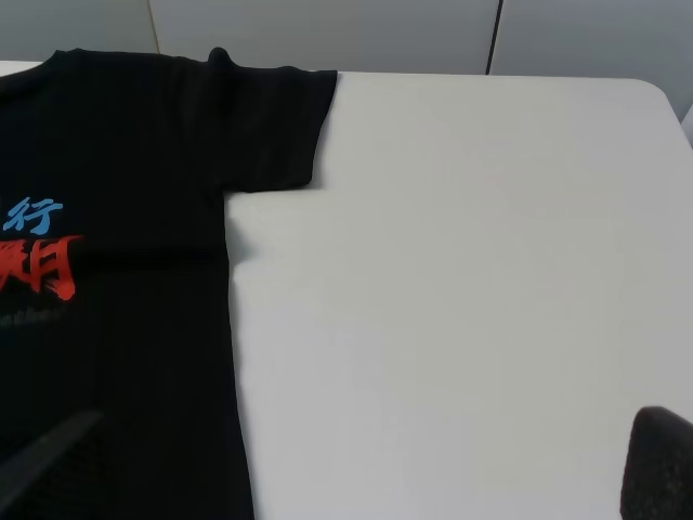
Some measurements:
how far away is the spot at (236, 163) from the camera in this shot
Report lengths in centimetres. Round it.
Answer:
55 centimetres or so.
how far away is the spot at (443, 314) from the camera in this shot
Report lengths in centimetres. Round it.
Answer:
47 centimetres or so.
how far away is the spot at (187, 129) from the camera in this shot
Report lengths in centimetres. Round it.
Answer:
57 centimetres or so.
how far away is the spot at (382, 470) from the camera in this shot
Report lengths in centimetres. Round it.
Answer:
40 centimetres or so.
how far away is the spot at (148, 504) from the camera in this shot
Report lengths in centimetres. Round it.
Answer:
37 centimetres or so.
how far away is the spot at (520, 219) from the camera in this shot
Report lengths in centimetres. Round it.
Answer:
53 centimetres or so.
